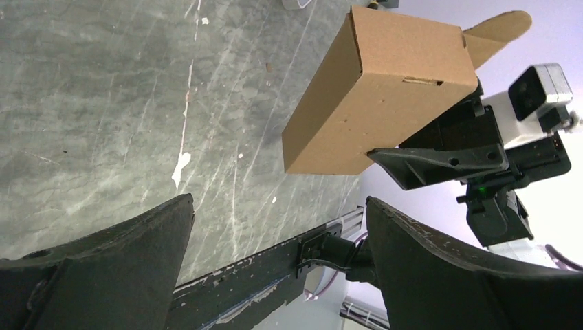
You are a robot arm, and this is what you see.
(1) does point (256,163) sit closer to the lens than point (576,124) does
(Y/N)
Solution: N
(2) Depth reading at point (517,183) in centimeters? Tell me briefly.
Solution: Close to 35.4 cm.
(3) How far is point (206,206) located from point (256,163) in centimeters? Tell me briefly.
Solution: Best guess: 8.8 cm.
